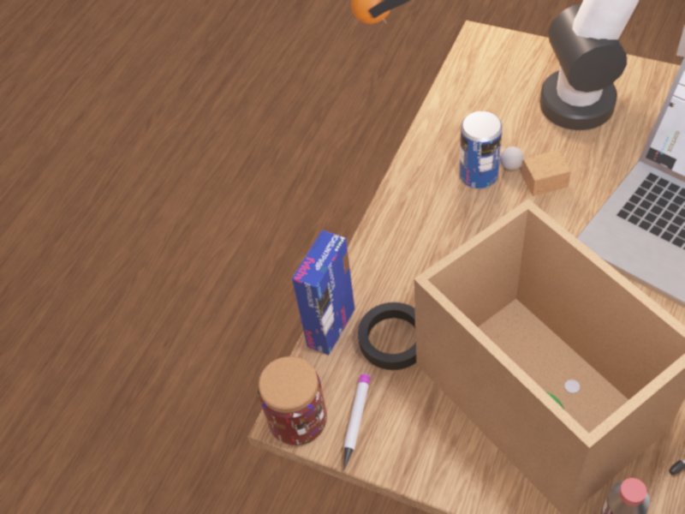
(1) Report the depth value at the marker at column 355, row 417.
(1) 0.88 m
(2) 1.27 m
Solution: (2)
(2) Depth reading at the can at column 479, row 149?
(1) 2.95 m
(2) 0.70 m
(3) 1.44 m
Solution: (3)
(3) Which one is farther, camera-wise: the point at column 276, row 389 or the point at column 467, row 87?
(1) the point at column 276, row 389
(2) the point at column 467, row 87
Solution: (2)
